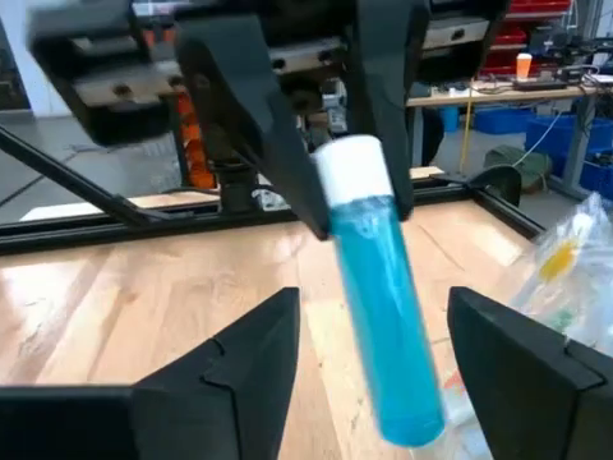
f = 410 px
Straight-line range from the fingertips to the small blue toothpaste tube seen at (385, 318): 0.3 inches.
